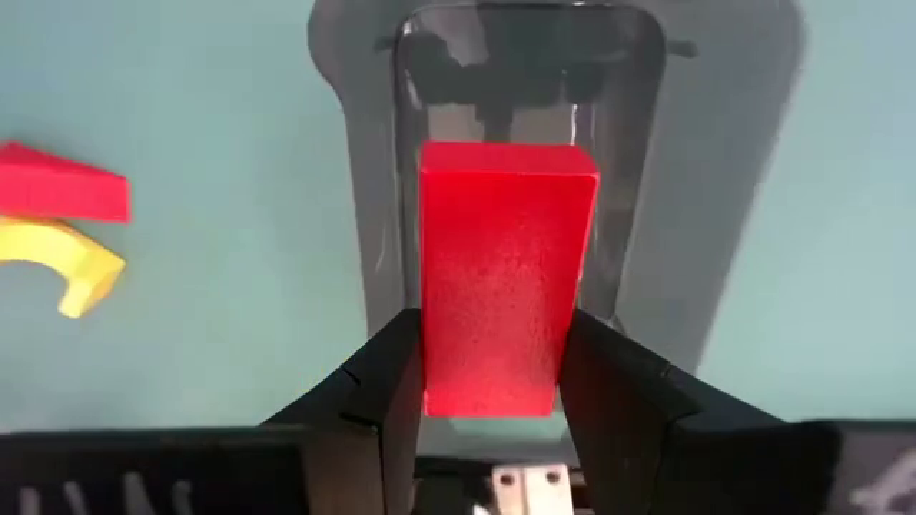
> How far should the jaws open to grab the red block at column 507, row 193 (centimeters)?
about 3.0 cm
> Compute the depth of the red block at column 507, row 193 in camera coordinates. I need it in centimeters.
about 8.1 cm
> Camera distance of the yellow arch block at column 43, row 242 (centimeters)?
about 25.9 cm
